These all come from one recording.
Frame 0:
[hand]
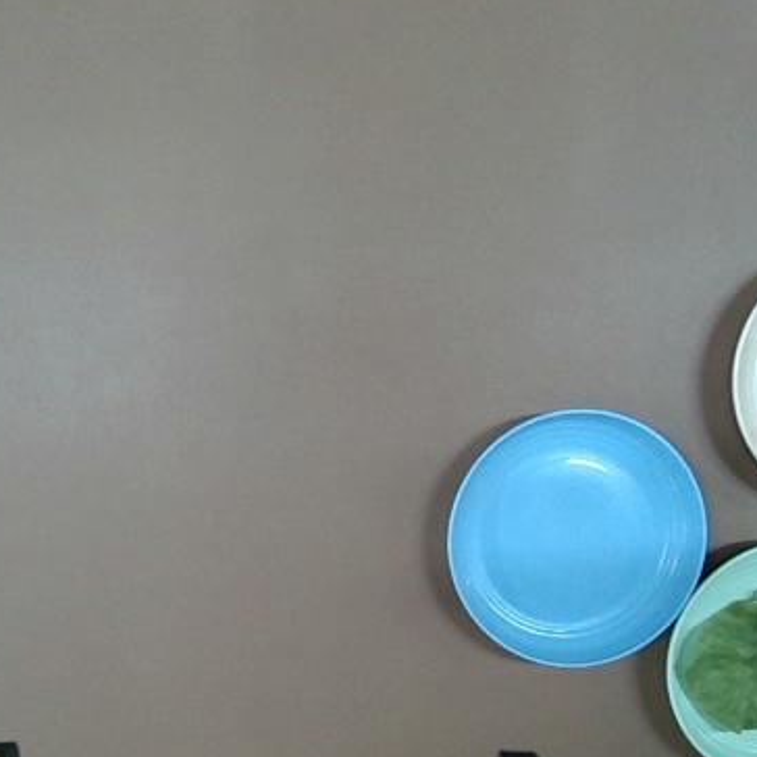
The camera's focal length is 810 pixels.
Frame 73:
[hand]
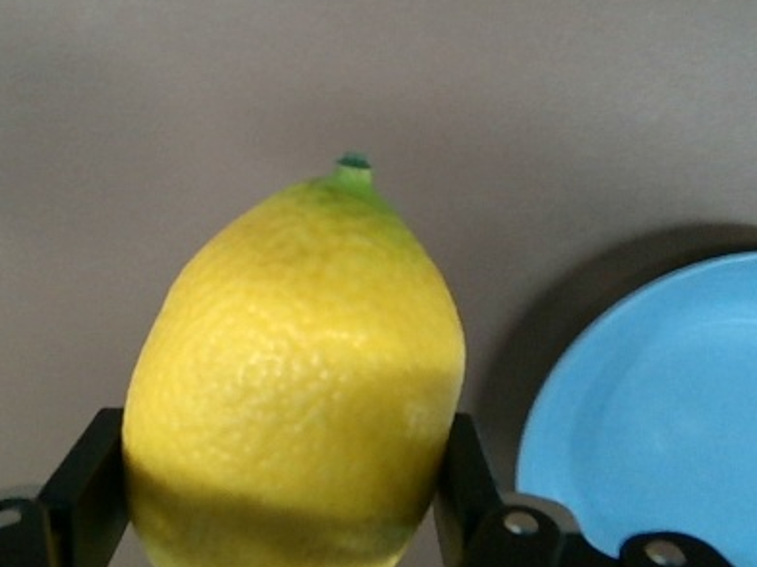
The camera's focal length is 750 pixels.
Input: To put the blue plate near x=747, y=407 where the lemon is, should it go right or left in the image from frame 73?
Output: Left.
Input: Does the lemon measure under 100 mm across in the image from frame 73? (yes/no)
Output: Yes.
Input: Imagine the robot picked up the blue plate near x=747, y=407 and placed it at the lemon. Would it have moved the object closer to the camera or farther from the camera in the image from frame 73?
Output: Closer.
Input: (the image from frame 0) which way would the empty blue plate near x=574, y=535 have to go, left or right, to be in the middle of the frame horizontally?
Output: Left.
